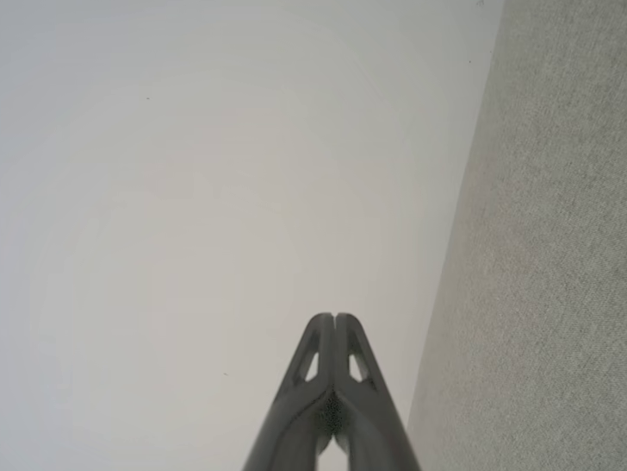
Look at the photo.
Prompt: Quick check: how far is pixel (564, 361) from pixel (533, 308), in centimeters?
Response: Somewhere around 3.7 cm.

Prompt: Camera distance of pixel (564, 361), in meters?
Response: Maybe 0.197 m.

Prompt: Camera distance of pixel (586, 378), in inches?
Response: About 7.1 in.

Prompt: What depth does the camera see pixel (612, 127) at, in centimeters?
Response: Its depth is about 16.9 cm.

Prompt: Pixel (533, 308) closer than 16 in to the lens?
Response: yes

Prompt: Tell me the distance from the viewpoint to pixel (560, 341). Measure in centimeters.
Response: Roughly 20.0 cm from the viewpoint.

